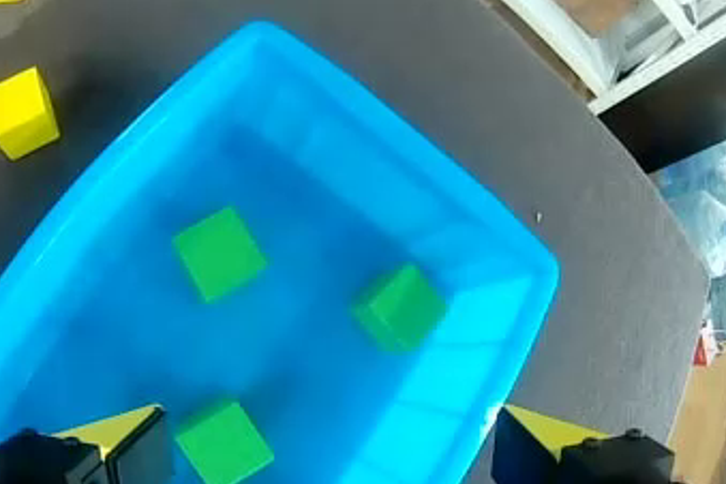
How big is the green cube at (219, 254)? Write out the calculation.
Real size ≈ 3.0 cm
Endpoints: (199, 220), (237, 285)
Size in the image = √((237 - 199)² + (285 - 220)²) = 75 px
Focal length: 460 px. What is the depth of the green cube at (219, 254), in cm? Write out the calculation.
Distance = focal length · real size / size in the image = 460 · 3.0 / 75 = 18.4 cm
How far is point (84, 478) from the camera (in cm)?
6.1
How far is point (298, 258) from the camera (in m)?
0.21
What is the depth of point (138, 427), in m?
0.09
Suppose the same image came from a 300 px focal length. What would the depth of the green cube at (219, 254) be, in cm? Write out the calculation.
Distance = focal length · real size / size in the image = 300 · 3.0 / 75 = 12.0 cm
